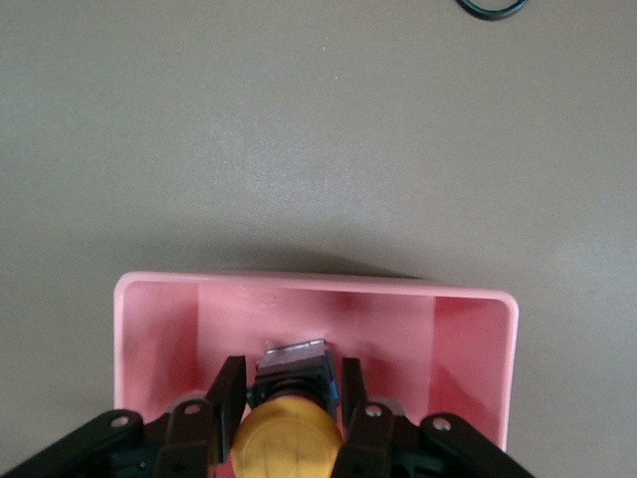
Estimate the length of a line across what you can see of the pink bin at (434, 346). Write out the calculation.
Physical size ~ 14.4 cm
Edges: (115, 336), (512, 368)
Size in the image = sqrt((512 - 115)**2 + (368 - 336)**2) = 398 px
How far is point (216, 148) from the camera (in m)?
0.20
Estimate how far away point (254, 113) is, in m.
0.20
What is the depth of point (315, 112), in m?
0.20
